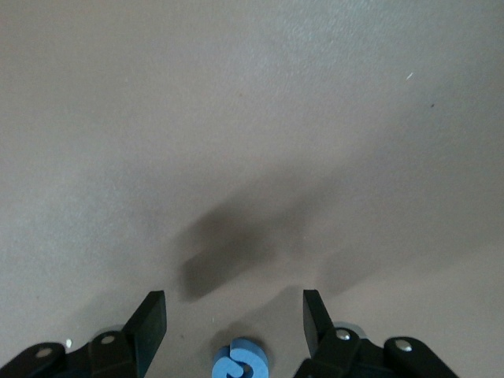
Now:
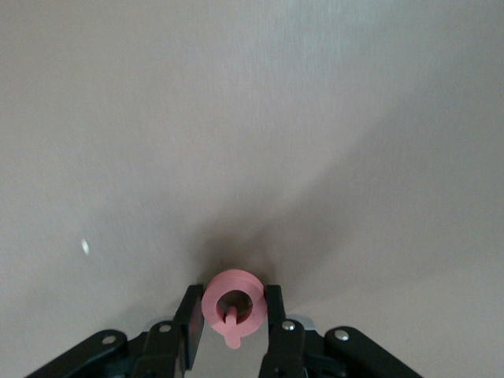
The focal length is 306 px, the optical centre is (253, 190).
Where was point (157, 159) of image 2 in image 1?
[143, 278]
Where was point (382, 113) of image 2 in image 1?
[349, 267]
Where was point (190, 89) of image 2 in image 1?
[181, 224]
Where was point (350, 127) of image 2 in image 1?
[319, 274]
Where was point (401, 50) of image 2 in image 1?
[374, 217]
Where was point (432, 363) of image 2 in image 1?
out of view
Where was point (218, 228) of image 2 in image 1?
[192, 341]
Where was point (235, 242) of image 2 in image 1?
[205, 354]
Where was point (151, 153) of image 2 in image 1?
[139, 273]
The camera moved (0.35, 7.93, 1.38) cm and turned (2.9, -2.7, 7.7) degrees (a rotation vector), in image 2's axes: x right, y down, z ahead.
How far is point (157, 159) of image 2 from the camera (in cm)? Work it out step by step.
In image 1: (143, 278)
Lens distortion: small
With the camera's turn undone = (143, 278) rotated by (-2.9, 2.7, -7.7) degrees = (171, 307)
Disparity in y = 307 - 159 = 148 px
Pixels from centre = 307 - 190 = 117 px
Depth = (focal length * move down - pixels from centre * move ahead) / disparity = (306 * 7.93 - 117 * 1.38) / 148 = (2426.58 - 161.46) / 148 = 2265.12 / 148 = 15.3 cm
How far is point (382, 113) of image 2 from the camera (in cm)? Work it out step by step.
In image 1: (349, 267)
Lens distortion: small
With the camera's turn undone = (349, 267) rotated by (-2.9, 2.7, -7.7) degrees = (377, 270)
Disparity in y = 270 - 113 = 157 px
Pixels from centre = 270 - 190 = 80 px
Depth = (focal length * move down - pixels from centre * move ahead) / disparity = (306 * 7.93 - 80 * 1.38) / 157 = (2426.58 - 110.4) / 157 = 2316.18 / 157 = 14.8 cm
